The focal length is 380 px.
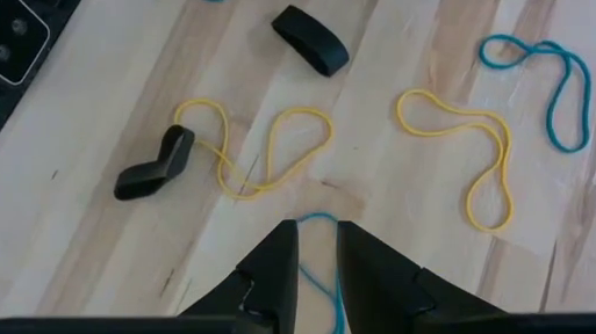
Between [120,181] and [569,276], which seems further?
[569,276]

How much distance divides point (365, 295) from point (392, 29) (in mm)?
241

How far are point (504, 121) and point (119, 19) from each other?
278 mm

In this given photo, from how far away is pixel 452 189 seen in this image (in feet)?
0.845

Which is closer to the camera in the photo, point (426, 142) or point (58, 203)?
point (58, 203)

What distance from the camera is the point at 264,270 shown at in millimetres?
72

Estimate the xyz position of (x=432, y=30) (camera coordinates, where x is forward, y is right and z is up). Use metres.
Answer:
(0.282, 0.099, 0.101)

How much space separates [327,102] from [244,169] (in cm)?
7.3

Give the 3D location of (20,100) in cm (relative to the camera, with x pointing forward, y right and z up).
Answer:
(23.5, -17.6, 4.2)

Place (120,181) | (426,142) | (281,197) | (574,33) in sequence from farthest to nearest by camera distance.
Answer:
(574,33) > (426,142) > (281,197) > (120,181)

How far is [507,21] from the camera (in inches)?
11.49

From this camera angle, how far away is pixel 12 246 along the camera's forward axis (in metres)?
0.216

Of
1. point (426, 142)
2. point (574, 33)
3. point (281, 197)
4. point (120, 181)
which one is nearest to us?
point (120, 181)

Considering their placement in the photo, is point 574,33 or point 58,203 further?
point 574,33

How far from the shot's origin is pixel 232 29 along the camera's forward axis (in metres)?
0.263

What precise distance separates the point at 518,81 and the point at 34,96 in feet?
1.097

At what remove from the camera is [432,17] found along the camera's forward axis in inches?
11.20

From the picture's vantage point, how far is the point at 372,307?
0.078 metres

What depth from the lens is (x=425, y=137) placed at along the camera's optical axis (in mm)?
263

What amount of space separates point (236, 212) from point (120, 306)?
0.087 meters

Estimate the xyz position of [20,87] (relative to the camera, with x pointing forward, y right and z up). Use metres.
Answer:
(0.230, -0.172, 0.049)

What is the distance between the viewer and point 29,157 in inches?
8.99

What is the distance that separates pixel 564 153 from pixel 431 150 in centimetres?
10.0
